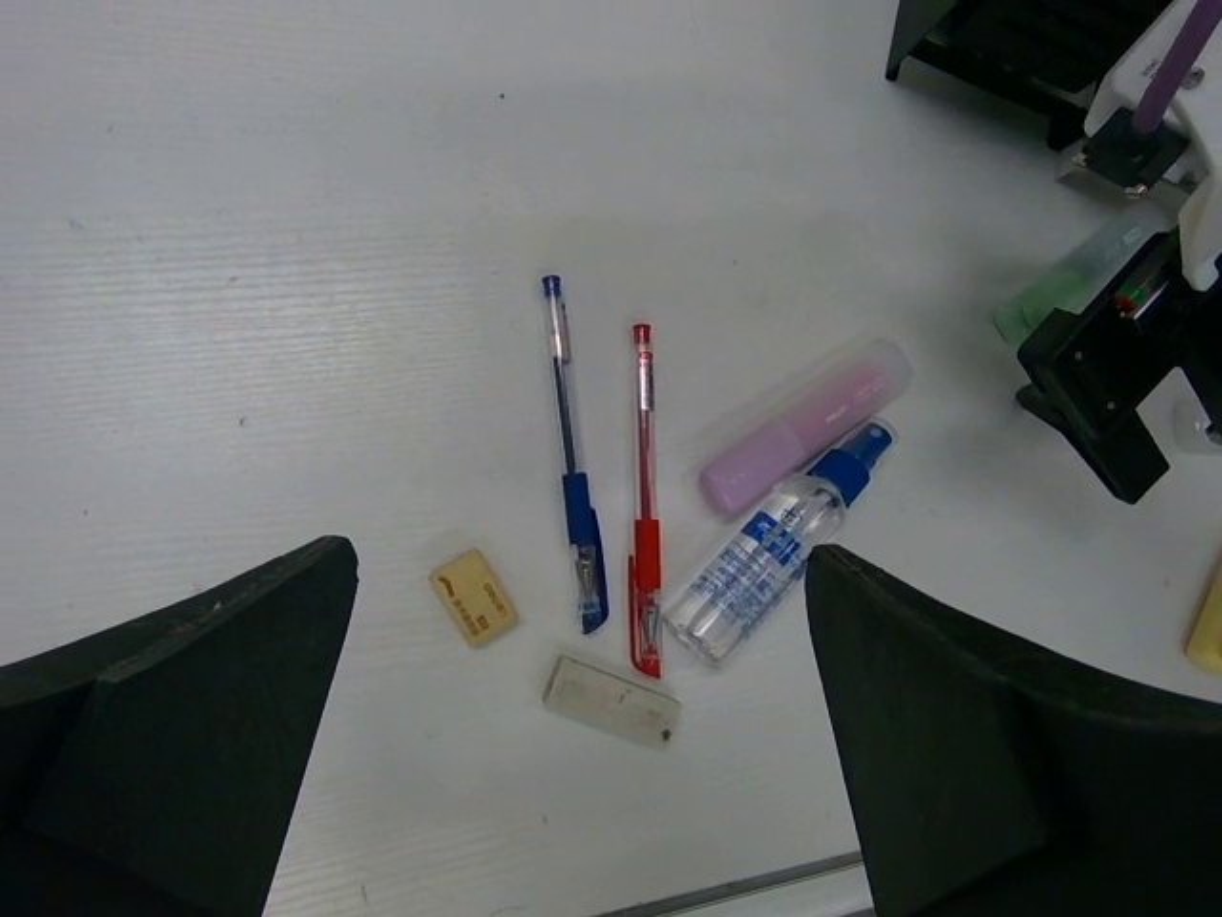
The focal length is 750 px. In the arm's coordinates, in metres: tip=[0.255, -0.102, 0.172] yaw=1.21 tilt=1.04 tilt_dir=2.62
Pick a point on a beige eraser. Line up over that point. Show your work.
Beige eraser: at (468, 587)
Going straight down, the gripper lands at: (493, 565)
Error right in the picture: about -0.009 m
Error up in the picture: about -0.009 m
Picture right, in the arm's axes = (cos(yaw), sin(yaw)) = (cos(1.21), sin(1.21)) = (0.353, 0.936)
Picture up, in the arm's axes = (-sin(yaw), cos(yaw)) = (-0.936, 0.353)
Move = error right * picture right + error up * picture up = -0.009 * (0.353, 0.936) + (-0.009) * (-0.936, 0.353) = (0.005, -0.012) m
New position = tip + move = (0.255, -0.102) + (0.005, -0.012) = (0.260, -0.114) m
Distance to move = sqrt(0.005^2 + (-0.012)^2) = 0.013 m
Lined up before moving (within 0.02 m)? 0.013 < 0.02, so yes
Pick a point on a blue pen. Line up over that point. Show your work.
Blue pen: at (579, 511)
Going straight down, the gripper lands at: (493, 565)
Error right in the picture: about 0.034 m
Error up in the picture: about 0.021 m
Picture right, in the arm's axes = (cos(yaw), sin(yaw)) = (cos(1.21), sin(1.21)) = (0.353, 0.936)
Picture up, in the arm's axes = (-sin(yaw), cos(yaw)) = (-0.936, 0.353)
Move = error right * picture right + error up * picture up = 0.034 * (0.353, 0.936) + 0.021 * (-0.936, 0.353) = (-0.008, 0.039) m
New position = tip + move = (0.255, -0.102) + (-0.008, 0.039) = (0.247, -0.063) m
Distance to move = sqrt((-0.008)^2 + 0.039^2) = 0.040 m
Lined up before moving (within 0.02 m)? 0.040 >= 0.02, so no
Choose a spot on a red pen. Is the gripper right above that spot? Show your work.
Red pen: at (646, 530)
Going straight down, the gripper lands at: (493, 565)
Error right in the picture: about 0.062 m
Error up in the picture: about 0.015 m
Picture right, in the arm's axes = (cos(yaw), sin(yaw)) = (cos(1.21), sin(1.21)) = (0.353, 0.936)
Picture up, in the arm's axes = (-sin(yaw), cos(yaw)) = (-0.936, 0.353)
Move = error right * picture right + error up * picture up = 0.062 * (0.353, 0.936) + 0.015 * (-0.936, 0.353) = (0.008, 0.063) m
New position = tip + move = (0.255, -0.102) + (0.008, 0.063) = (0.263, -0.039) m
Distance to move = sqrt(0.008^2 + 0.063^2) = 0.064 m
Lined up (within 0.02 m)? 0.064 >= 0.02, so no
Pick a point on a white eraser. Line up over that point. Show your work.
White eraser: at (583, 692)
Going straight down, the gripper lands at: (493, 565)
Error right in the picture: about 0.036 m
Error up in the picture: about -0.050 m
Picture right, in the arm's axes = (cos(yaw), sin(yaw)) = (cos(1.21), sin(1.21)) = (0.353, 0.936)
Picture up, in the arm's axes = (-sin(yaw), cos(yaw)) = (-0.936, 0.353)
Move = error right * picture right + error up * picture up = 0.036 * (0.353, 0.936) + (-0.050) * (-0.936, 0.353) = (0.060, 0.016) m
New position = tip + move = (0.255, -0.102) + (0.060, 0.016) = (0.315, -0.086) m
Distance to move = sqrt(0.060^2 + 0.016^2) = 0.062 m
Lined up before moving (within 0.02 m)? 0.062 >= 0.02, so no
